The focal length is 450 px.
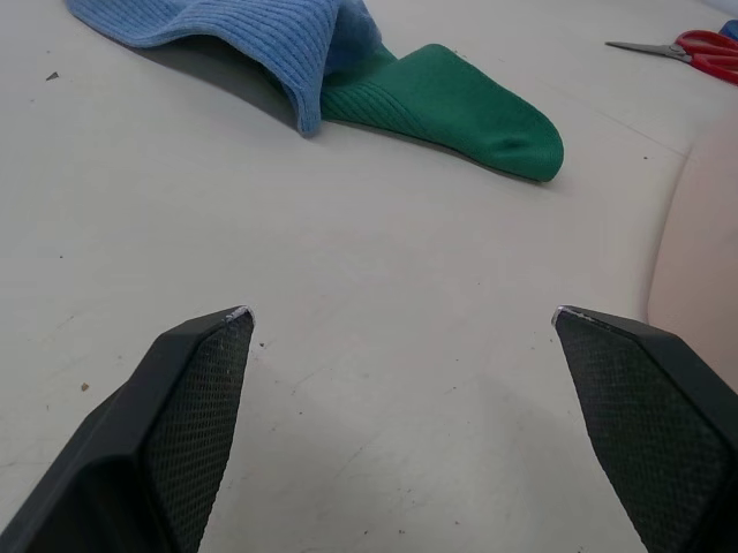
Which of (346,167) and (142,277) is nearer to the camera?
(142,277)

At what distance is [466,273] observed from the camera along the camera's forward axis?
170 mm

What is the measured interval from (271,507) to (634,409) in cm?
8.1

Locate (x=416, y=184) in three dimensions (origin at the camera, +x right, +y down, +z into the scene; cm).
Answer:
(2.0, -3.9, 19.5)

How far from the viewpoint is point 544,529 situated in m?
0.116

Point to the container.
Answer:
(703,252)

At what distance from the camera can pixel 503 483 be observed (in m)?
0.122

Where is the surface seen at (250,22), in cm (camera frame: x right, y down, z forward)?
(-5.0, -10.6, 18.7)

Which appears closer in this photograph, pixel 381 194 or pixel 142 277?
pixel 142 277

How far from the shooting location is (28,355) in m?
0.115

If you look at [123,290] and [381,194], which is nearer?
[123,290]

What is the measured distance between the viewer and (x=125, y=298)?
0.131m

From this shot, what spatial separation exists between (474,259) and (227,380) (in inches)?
4.55

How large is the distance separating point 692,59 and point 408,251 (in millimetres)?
377

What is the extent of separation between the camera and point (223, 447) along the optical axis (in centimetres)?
8.1

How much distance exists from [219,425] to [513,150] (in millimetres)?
184

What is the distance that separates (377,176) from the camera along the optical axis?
0.192 m

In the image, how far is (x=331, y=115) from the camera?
21.0cm
